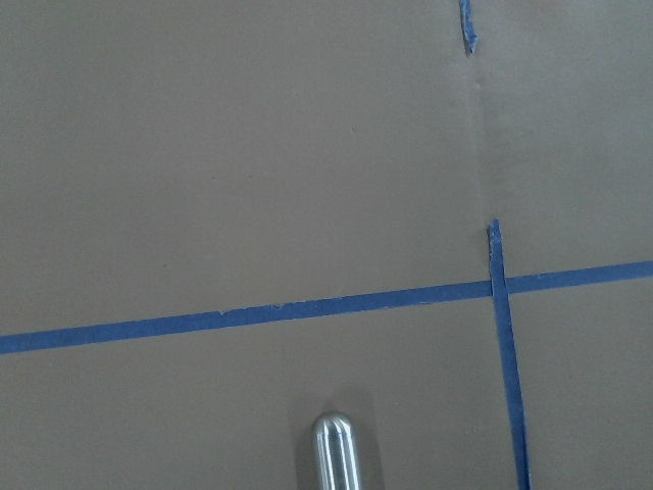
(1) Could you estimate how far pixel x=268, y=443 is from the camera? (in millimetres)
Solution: 271 mm.
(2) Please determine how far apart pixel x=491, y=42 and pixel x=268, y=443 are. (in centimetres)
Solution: 28.1 cm.
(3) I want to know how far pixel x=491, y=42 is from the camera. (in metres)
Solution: 0.303 m.
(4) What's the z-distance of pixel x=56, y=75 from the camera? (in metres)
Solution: 0.277 m.
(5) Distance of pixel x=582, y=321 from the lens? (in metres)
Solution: 0.294 m.
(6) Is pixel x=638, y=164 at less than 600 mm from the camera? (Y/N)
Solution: Y.
